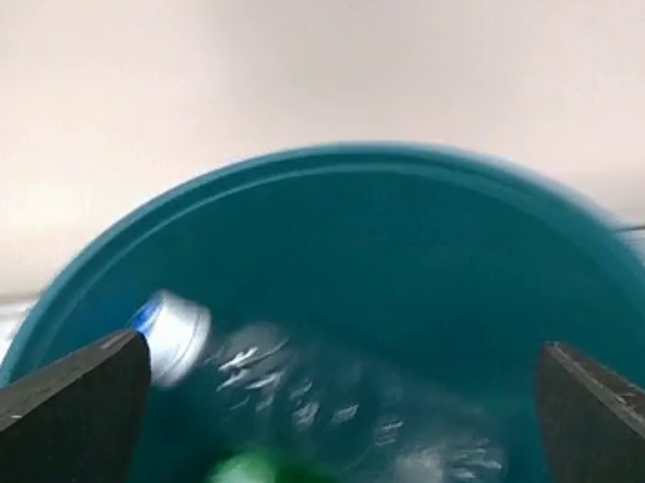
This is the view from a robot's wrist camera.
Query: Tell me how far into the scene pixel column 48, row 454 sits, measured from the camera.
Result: 4.3 in
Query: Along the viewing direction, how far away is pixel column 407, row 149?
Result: 12.3 in
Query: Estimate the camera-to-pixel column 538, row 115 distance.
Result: 21.8 in
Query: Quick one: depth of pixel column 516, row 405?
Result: 14.0 in
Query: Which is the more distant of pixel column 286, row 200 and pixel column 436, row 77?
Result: Pixel column 436, row 77
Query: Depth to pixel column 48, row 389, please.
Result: 4.5 in
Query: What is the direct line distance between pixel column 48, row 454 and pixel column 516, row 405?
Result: 11.3 in
